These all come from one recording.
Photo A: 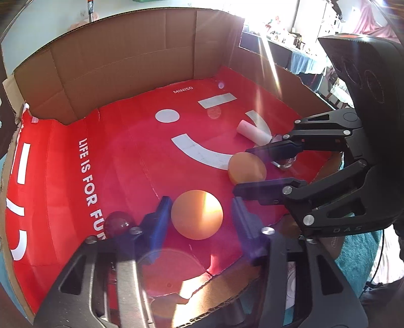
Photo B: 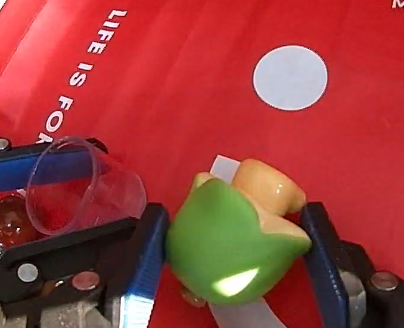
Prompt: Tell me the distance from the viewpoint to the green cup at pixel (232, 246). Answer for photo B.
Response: 10.0 cm

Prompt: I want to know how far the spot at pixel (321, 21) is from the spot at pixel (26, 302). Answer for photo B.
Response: 15.8 cm

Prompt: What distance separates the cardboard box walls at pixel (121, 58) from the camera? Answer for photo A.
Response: 16.0 cm

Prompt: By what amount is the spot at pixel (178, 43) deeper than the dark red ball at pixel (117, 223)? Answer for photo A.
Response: 9.7 cm

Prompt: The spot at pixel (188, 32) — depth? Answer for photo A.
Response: 17.8 cm

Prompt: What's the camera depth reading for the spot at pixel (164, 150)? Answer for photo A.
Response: 15.9 cm

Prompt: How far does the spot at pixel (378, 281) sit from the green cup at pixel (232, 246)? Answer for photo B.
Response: 4.1 cm

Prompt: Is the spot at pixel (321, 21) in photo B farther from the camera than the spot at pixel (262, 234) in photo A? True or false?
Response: true

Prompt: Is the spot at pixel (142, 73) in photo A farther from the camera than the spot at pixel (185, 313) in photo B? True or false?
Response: true

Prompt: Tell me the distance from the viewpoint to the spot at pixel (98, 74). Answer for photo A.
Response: 15.7 cm

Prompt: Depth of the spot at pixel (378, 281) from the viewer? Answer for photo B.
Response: 7.6 cm

